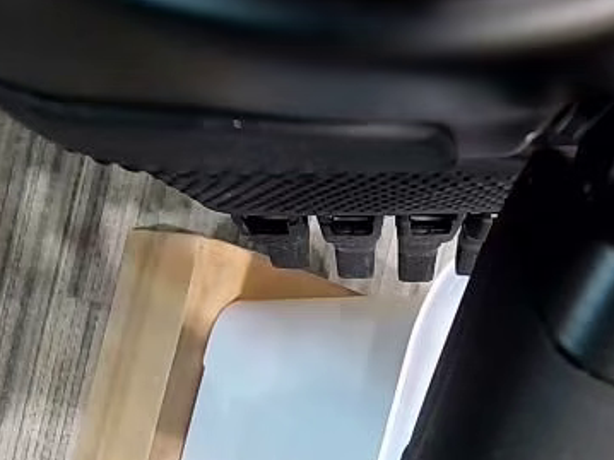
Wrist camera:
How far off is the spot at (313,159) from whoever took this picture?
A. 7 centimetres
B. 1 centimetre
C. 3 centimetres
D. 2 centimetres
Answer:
A
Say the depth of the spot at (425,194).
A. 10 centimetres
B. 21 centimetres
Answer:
A
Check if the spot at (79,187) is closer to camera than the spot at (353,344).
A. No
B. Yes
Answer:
A
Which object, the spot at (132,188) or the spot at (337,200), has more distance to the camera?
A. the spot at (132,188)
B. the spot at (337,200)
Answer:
A
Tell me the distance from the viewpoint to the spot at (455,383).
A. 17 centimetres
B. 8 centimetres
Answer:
B
